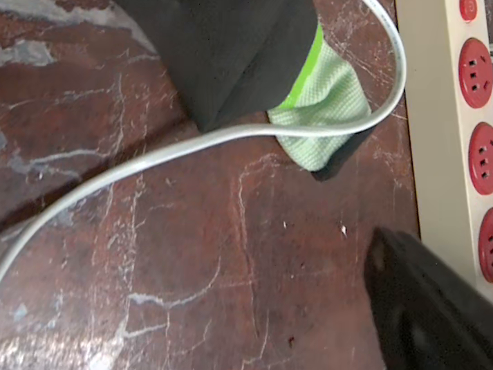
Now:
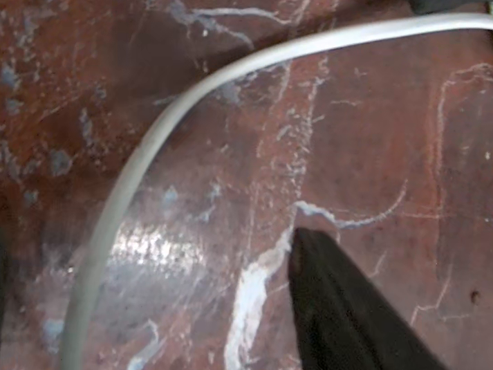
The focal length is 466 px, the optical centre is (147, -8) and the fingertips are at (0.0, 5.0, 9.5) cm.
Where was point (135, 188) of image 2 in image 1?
out of view
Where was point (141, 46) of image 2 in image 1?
out of view
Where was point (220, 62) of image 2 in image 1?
[55, 196]
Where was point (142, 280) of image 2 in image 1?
out of view
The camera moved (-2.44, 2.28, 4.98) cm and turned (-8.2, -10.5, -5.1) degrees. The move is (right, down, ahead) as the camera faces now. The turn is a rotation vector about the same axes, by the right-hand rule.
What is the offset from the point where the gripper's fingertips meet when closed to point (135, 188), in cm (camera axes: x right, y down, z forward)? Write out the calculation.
Match in image 1: out of view, so can't triangulate
Depth ≈ 10.5 cm
Right of the camera ≈ -0.3 cm
Down from the camera ≈ 4.1 cm
Offset = (right, down, depth) − fingertips = (-0.3, 4.1, 10.5) − (0.0, 5.0, 9.5) = (-0.3, -0.9, 1.0) cm
Between the fingers? maybe
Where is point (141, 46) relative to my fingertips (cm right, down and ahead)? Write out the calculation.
Match in image 1: out of view, so can't triangulate
Depth ≈ 11.0 cm
Right of the camera = (x − centre x) × depth / focal length = (141 − 147) × 11.0 / 466 = -0.1 cm
Down from the camera = (y − centre y) × depth / focal length = (46 − (-8)) × 11.0 / 466 = 1.3 cm
Offset = (right, down, depth) − fingertips = (-0.1, 1.3, 11.0) − (0.0, 5.0, 9.5) = (-0.1, -3.7, 1.5) cm
Between the fingers? no
